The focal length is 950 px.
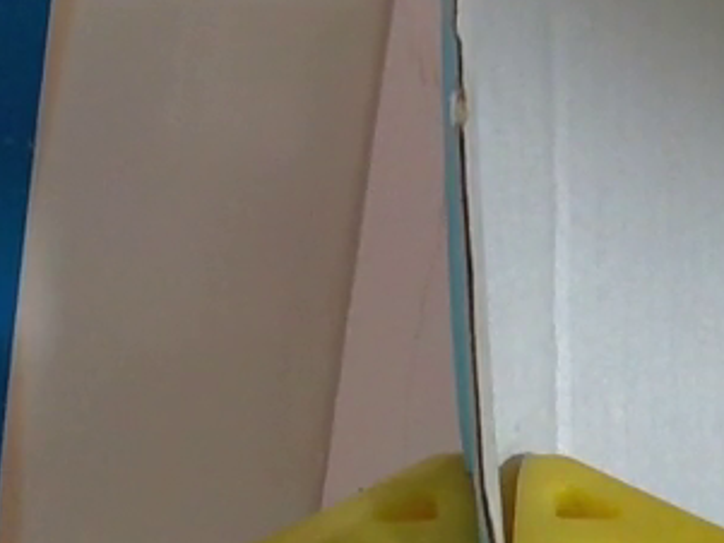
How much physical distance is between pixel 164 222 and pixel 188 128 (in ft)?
0.140

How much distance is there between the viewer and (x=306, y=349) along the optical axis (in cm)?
47.5

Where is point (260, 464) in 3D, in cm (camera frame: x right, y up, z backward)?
(-4.7, -9.2, -48.3)

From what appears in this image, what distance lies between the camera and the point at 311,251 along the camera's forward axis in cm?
46.1

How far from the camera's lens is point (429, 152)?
36.0cm

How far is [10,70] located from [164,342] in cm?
13.5

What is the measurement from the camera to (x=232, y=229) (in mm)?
444

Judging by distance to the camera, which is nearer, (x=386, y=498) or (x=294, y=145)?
(x=386, y=498)

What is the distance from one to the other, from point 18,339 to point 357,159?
16.5cm

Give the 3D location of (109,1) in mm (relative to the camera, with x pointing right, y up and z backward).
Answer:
(-103, 112, -395)

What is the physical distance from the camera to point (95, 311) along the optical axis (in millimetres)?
430

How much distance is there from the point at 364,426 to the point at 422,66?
15.2 centimetres

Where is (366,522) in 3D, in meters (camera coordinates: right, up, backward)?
(0.001, -0.020, -0.080)

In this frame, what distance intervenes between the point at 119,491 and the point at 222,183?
0.146 meters

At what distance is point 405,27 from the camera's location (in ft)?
1.267

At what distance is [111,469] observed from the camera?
1.486 feet

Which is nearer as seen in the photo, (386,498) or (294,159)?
(386,498)

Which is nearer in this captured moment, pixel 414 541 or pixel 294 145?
pixel 414 541

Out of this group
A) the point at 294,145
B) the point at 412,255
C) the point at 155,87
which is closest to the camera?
the point at 412,255

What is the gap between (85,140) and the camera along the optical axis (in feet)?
1.337

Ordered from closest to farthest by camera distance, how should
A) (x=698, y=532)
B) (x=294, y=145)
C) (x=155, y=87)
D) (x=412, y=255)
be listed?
1. (x=698, y=532)
2. (x=412, y=255)
3. (x=155, y=87)
4. (x=294, y=145)

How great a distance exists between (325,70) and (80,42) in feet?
0.352

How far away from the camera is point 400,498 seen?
0.084 metres
